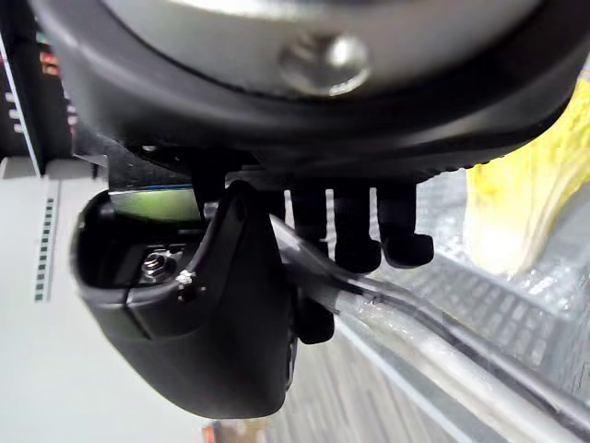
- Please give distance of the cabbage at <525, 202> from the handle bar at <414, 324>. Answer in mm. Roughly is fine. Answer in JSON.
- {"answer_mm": 196}
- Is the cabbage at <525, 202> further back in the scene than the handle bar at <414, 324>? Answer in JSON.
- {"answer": true}
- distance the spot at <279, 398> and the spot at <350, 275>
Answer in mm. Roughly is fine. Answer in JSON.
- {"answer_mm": 42}
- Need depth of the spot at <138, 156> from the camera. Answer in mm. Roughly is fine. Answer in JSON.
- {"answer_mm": 61}
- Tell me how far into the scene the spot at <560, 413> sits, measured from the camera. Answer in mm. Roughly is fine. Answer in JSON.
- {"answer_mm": 63}
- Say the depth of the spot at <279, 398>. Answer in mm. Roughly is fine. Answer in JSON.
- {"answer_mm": 82}
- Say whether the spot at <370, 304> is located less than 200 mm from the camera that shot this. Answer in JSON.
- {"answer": true}
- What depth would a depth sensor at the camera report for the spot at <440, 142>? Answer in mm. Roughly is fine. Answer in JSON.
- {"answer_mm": 56}
